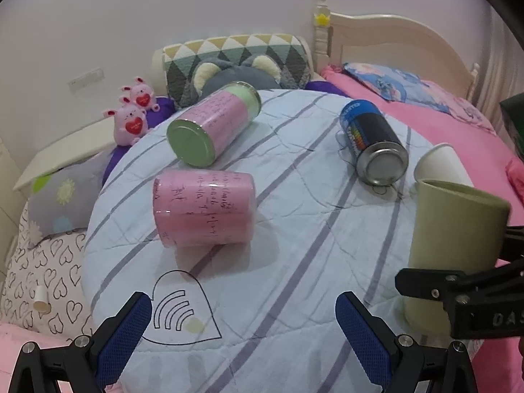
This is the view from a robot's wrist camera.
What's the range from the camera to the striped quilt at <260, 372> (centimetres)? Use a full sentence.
The distance from the camera to the striped quilt at <260, 372> comes out to 12.5 cm.

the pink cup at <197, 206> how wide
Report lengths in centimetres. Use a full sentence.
The pink cup at <197, 206> is roughly 7.1 cm across.

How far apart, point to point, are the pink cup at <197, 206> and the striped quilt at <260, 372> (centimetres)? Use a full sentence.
The distance from the pink cup at <197, 206> to the striped quilt at <260, 372> is 12.0 cm.

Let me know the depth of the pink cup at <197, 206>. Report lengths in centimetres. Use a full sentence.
From the viewpoint of this photo, the pink cup at <197, 206> is 14.7 cm away.

